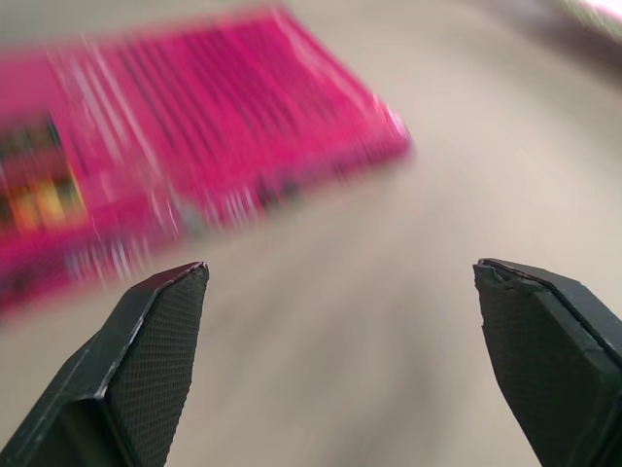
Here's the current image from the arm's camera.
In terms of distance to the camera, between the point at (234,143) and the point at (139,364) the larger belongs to the point at (234,143).
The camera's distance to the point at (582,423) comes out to 6 cm.
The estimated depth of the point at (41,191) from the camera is 15 cm.
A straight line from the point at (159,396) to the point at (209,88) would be 16 cm long.
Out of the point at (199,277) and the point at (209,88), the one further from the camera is the point at (209,88).
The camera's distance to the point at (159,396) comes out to 7 cm.
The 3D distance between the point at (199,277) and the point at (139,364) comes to 3 cm.
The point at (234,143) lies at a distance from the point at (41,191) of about 8 cm.
